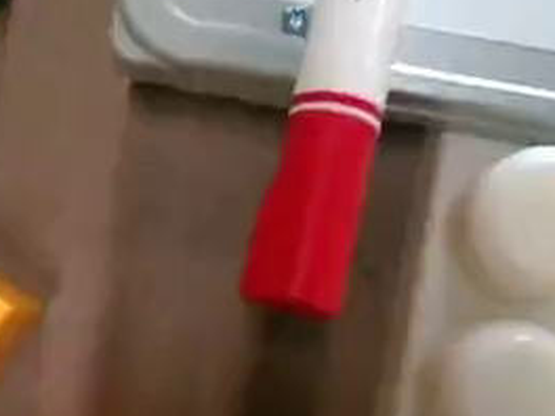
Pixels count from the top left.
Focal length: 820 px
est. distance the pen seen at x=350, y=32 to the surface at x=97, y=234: 7.3 centimeters
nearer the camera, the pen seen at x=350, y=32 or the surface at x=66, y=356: The pen seen at x=350, y=32
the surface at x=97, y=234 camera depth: 18.1 centimeters
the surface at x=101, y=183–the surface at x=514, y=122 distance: 8.5 centimeters
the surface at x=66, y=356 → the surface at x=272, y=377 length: 4.7 centimeters
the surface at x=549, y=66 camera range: 16.6 centimeters
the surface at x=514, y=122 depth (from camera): 16.2 centimeters
